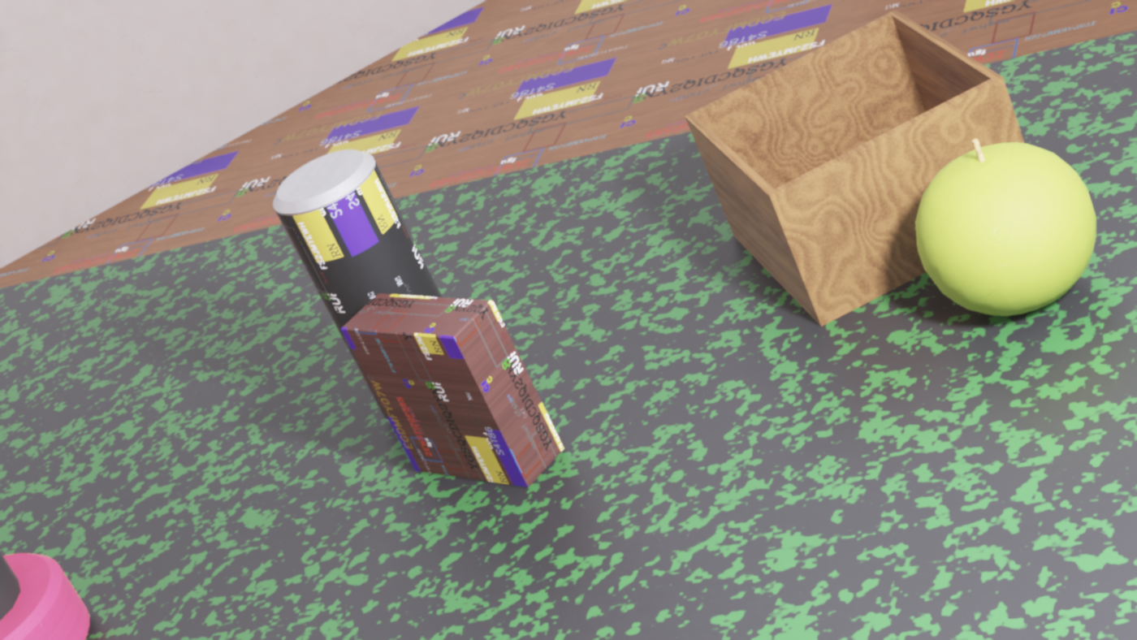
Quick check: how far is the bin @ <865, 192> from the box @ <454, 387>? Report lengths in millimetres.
206
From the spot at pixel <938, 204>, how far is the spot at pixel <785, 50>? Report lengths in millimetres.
2248
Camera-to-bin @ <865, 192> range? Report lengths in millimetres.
971
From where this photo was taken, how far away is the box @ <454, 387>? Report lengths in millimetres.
958
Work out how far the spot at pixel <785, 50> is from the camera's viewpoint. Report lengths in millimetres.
3129
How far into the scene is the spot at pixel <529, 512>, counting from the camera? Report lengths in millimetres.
956
